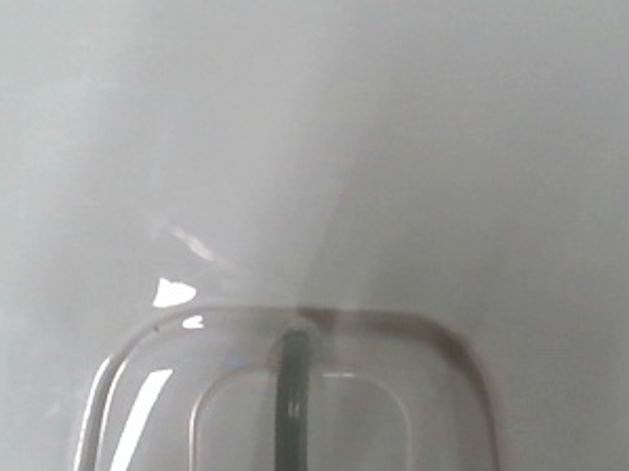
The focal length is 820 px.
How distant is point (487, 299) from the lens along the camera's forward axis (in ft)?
0.638

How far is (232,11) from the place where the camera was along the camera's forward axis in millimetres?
186

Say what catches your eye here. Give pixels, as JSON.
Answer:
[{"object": "clear handle", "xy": [287, 453]}]

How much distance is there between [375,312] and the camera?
195 mm

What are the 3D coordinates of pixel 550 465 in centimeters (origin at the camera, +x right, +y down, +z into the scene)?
(5.7, 5.6, 19.1)

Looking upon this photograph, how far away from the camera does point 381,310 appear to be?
195 millimetres

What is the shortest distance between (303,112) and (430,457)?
0.284ft

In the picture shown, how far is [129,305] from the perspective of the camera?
0.627 feet

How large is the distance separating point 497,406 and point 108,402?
0.304 ft

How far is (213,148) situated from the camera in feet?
0.623

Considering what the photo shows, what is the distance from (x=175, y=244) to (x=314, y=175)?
36 mm

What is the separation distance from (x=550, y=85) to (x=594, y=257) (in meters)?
0.042

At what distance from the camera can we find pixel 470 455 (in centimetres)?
19.2

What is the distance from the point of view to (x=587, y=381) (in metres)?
0.193

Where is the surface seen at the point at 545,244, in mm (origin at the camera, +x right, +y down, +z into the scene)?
(55, 3, 194)
